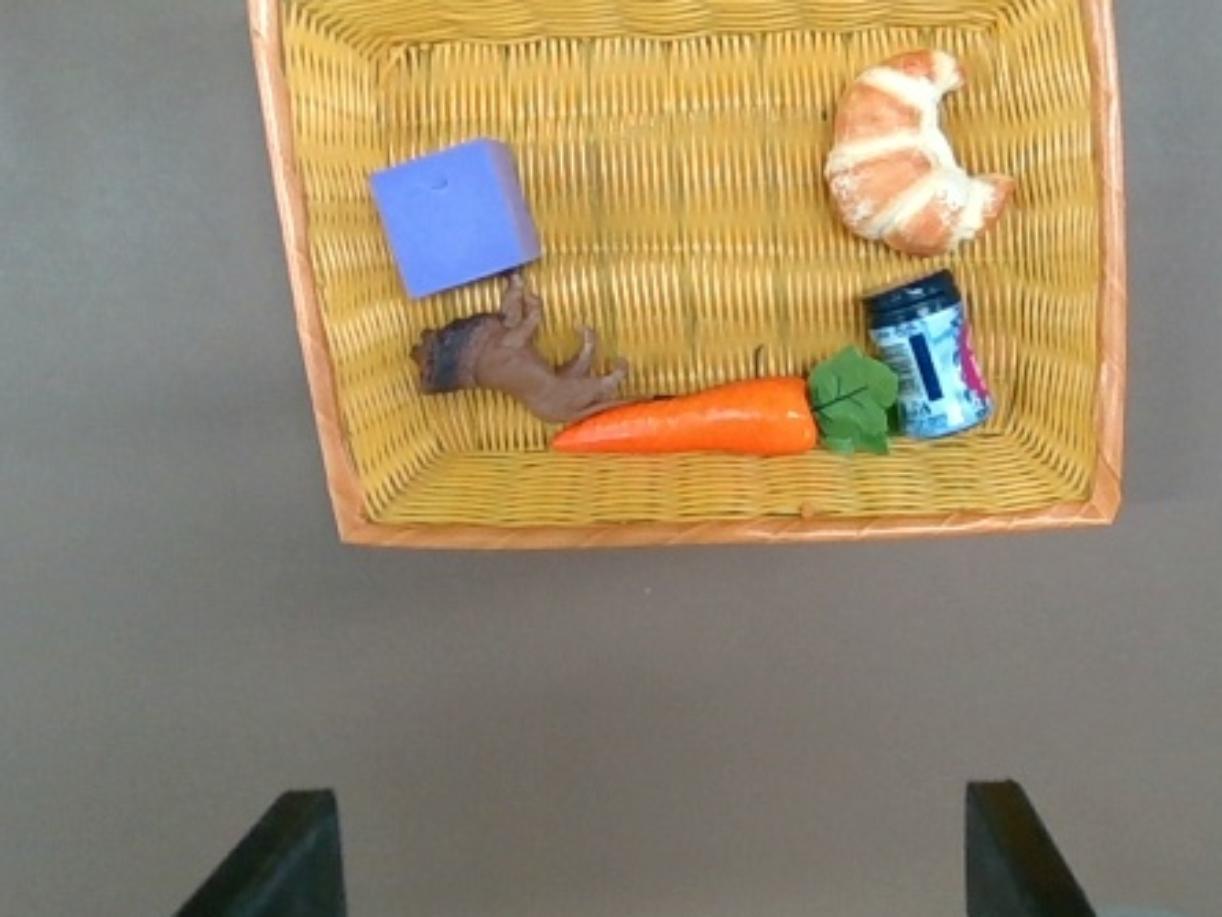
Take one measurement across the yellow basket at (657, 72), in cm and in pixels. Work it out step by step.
Real size ≈ 38.8 cm
Edges: (288, 261), (1121, 215)
Size in pixels = √((1121 − 288)² + (261 − 215)²) = 834 px
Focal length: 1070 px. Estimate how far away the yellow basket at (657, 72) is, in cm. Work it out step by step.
Depth = focal length × real size ÷ size in pixels = 1070 × 38.8 ÷ 834 = 49.8 cm
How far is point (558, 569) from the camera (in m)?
0.591
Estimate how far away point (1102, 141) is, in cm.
48.1
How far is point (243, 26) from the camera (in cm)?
55.5
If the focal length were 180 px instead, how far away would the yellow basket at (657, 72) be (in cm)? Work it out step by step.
Depth = focal length × real size ÷ size in pixels = 180 × 38.8 ÷ 834 = 8.4 cm
